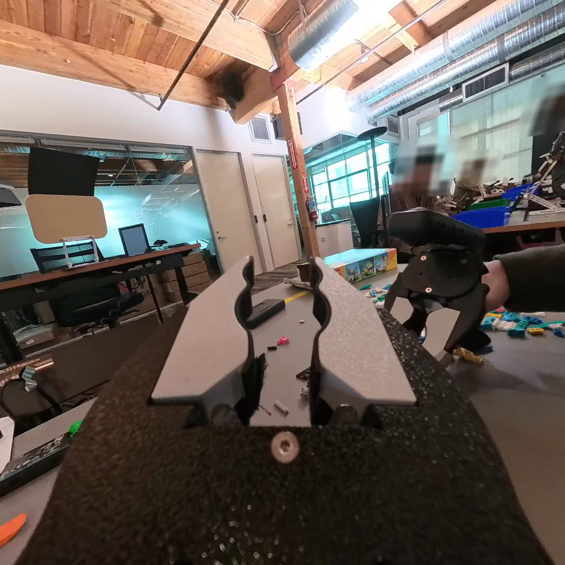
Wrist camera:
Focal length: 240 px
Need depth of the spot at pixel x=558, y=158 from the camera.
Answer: I'd say 180.0 cm.
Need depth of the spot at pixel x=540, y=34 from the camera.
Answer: I'd say 331.5 cm.
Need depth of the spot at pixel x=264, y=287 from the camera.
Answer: I'd say 375.6 cm.
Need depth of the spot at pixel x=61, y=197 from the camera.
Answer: I'd say 120.9 cm.
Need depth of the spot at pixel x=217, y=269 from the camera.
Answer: I'd say 444.7 cm.
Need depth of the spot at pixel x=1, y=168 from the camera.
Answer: I'd say 277.5 cm.
